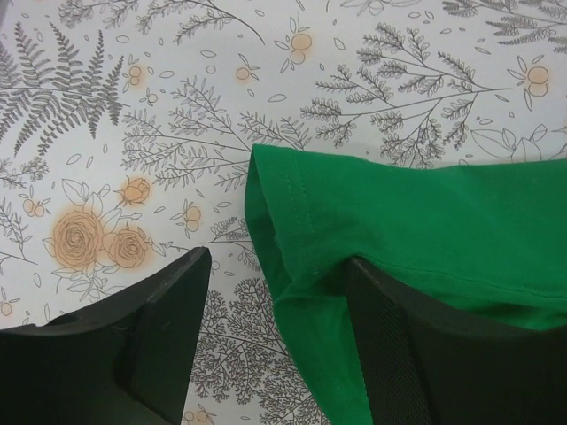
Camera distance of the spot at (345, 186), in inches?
6.8 inches from the camera.
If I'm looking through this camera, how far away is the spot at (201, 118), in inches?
Estimated at 9.1 inches.
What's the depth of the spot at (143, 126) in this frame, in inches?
I'd say 9.4 inches.
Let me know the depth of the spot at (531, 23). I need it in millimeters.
197 millimeters, roughly.
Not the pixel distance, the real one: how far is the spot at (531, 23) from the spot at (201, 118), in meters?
About 0.204 meters, straight-line.
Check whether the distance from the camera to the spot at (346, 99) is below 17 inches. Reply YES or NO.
YES
